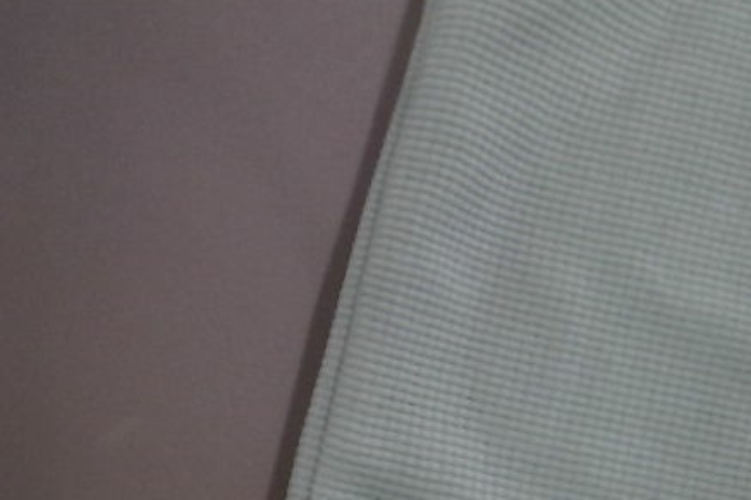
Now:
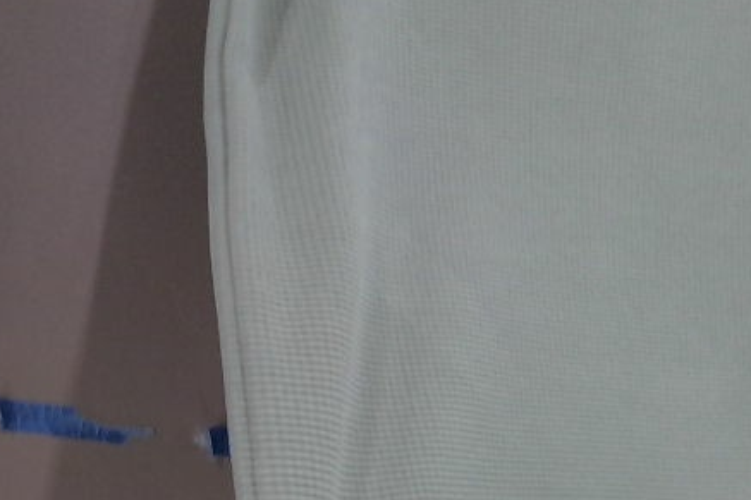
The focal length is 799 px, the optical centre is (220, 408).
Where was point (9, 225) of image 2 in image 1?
out of view
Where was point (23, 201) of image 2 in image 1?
out of view
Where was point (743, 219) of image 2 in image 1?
out of view
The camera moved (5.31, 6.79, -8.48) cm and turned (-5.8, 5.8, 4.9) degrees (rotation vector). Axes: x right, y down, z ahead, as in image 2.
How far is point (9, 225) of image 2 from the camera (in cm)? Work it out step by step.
Match in image 1: out of view, so can't triangulate
Estimated depth ≈ 24.3 cm
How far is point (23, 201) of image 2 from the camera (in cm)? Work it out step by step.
Match in image 1: out of view, so can't triangulate
Estimated depth ≈ 24.3 cm
